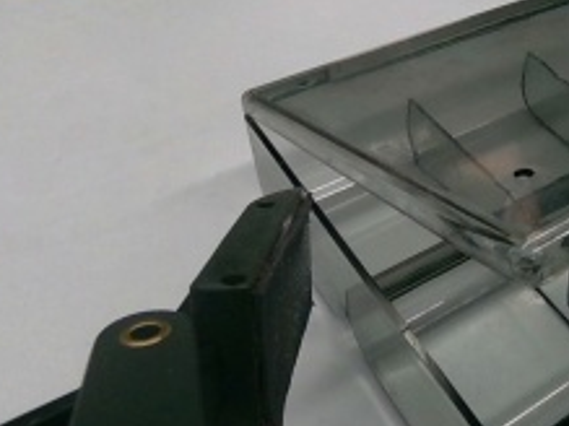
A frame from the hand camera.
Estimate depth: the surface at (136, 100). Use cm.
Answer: 25.9 cm, roughly.
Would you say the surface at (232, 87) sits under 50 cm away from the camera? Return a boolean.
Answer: true
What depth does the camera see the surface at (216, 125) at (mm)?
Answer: Somewhere near 244 mm.
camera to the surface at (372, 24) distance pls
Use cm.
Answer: Somewhere near 28.5 cm.
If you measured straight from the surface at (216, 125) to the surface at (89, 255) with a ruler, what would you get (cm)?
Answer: That's roughly 7.4 cm.
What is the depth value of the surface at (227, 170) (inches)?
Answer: Somewhere near 8.9 in.
